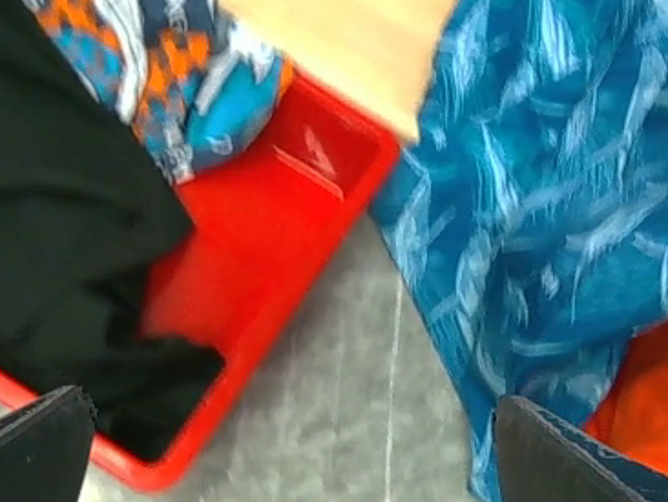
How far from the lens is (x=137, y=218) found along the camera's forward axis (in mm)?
480

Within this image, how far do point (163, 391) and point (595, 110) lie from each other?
343 millimetres

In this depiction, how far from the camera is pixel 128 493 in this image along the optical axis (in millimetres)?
439

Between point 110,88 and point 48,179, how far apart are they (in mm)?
113

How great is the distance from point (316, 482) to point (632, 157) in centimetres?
29.3

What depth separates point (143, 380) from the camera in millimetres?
417

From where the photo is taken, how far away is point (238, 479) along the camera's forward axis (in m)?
0.459

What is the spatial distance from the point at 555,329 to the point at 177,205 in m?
0.271

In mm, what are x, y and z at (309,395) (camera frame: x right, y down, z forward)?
(-17, 101, 495)

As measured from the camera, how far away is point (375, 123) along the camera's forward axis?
1.667ft

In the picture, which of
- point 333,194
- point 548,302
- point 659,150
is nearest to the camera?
point 548,302

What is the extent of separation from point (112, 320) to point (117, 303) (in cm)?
2.9

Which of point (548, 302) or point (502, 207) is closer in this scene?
point (548, 302)

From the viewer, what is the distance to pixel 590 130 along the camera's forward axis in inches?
19.70

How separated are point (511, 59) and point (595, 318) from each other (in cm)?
29.7

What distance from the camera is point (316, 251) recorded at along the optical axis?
1.495ft

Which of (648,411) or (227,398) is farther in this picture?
(648,411)

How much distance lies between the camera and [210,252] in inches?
20.42

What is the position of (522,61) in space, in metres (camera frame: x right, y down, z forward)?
(0.153, -0.152, 0.599)

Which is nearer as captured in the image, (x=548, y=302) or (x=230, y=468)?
(x=548, y=302)

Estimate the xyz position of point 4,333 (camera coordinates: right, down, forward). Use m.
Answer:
(-0.177, 0.044, 0.376)

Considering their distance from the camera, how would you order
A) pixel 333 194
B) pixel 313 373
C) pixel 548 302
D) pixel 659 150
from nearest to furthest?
pixel 548 302 < pixel 659 150 < pixel 313 373 < pixel 333 194

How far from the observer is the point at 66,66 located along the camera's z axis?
49.4cm
